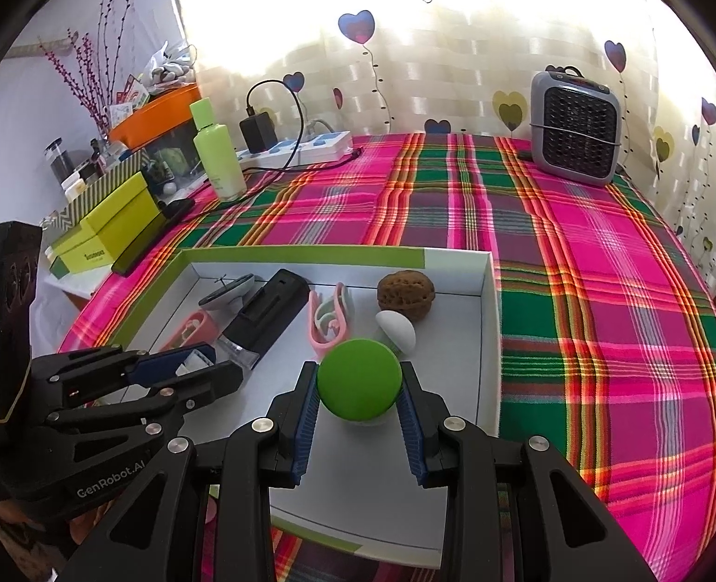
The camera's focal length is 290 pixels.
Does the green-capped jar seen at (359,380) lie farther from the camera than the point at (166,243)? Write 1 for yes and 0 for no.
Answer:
0
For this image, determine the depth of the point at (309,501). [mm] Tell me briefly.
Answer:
The depth of the point at (309,501) is 102 mm.
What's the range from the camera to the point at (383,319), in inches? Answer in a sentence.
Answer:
The point at (383,319) appears at a camera distance of 5.4 in.
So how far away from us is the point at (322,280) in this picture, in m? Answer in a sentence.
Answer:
The camera sees the point at (322,280) at a depth of 0.186 m.
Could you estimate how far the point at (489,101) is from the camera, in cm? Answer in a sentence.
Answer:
The estimated depth of the point at (489,101) from the camera is 37.0 cm.
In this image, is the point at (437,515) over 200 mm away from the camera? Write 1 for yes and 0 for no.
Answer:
0
